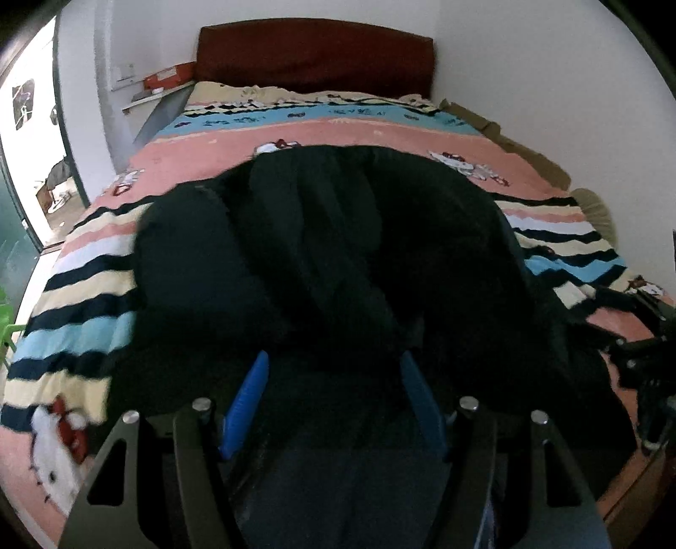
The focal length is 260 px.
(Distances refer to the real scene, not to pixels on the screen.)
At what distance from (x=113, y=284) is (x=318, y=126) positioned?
30.93 inches

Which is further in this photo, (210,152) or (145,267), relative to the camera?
(210,152)

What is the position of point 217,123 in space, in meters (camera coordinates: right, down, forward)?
(-0.470, -0.642, 0.814)

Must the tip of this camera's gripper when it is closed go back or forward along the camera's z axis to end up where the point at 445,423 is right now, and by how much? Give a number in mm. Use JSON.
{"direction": "back", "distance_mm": 67}

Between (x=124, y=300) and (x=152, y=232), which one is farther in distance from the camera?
(x=124, y=300)

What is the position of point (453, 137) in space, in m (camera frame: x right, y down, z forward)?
(0.504, -0.629, 0.893)

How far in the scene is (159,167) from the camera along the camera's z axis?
50.1 cm

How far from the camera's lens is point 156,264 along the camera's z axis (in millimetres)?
188

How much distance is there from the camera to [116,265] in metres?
0.279

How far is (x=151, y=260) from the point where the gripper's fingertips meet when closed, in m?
0.181

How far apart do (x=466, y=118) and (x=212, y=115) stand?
1.295m

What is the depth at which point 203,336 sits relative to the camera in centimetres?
17.6

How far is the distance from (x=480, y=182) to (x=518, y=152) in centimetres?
51.6

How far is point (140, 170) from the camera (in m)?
0.503

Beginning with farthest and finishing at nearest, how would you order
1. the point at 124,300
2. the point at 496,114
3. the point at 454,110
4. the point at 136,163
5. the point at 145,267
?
1. the point at 454,110
2. the point at 496,114
3. the point at 136,163
4. the point at 124,300
5. the point at 145,267

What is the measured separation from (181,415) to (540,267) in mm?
477

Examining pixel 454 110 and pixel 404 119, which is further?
pixel 454 110

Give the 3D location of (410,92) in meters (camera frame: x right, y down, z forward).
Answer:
(0.487, -1.246, 1.289)

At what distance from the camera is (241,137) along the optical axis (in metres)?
0.657

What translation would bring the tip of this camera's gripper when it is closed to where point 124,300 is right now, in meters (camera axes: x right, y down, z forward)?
(-0.253, -0.016, 0.106)

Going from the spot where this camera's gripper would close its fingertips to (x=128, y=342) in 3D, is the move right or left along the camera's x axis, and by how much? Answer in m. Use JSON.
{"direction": "left", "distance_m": 0.203}

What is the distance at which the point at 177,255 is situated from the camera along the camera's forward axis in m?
0.192

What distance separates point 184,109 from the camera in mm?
967

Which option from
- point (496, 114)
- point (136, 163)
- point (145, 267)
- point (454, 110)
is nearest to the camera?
point (145, 267)

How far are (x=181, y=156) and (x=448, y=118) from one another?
4.010 ft

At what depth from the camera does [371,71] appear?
1.160 meters

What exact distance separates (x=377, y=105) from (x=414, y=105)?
28.0 centimetres
